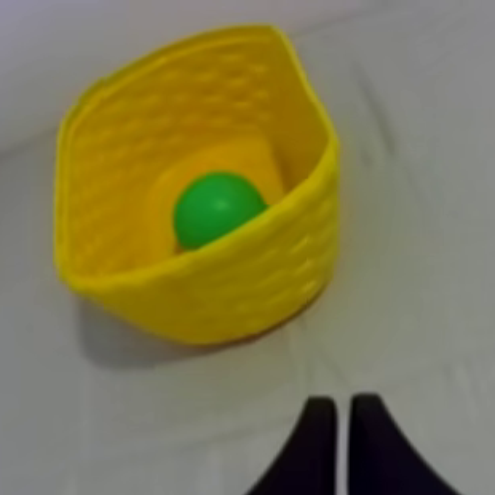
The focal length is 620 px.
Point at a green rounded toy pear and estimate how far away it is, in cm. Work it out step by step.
Location: (216, 209)
Edge pixels: (174, 227), (250, 184)
Span in pixels = sqrt((250 - 174)^2 + (227 - 184)^2) = 87 px
Real span ≈ 6.4 cm
Depth = focal length * real span / span in pixels = 620 * 6.4 / 87 = 45.6 cm
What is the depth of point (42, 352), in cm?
48.7
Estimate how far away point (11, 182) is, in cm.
63.0
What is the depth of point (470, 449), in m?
0.36
